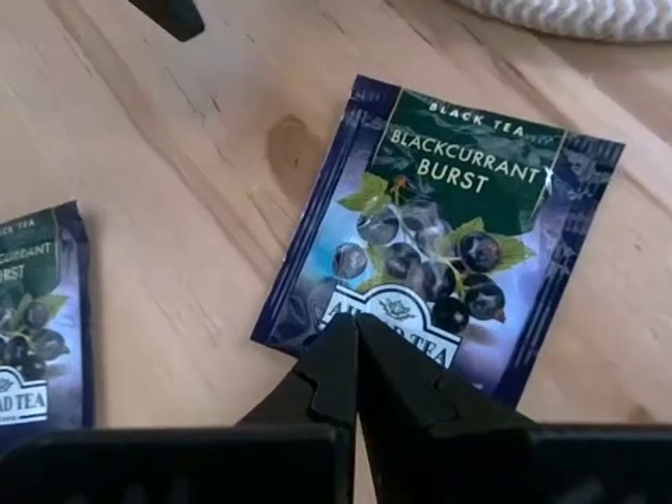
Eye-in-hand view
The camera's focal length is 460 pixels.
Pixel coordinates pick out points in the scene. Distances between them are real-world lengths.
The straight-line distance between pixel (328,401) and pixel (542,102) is 9 centimetres.
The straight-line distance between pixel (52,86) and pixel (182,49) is 5 centimetres.
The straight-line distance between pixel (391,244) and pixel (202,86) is 8 centimetres.
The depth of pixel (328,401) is 6 centimetres.
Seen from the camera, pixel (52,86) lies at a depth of 15 centimetres.
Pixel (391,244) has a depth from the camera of 11 centimetres.
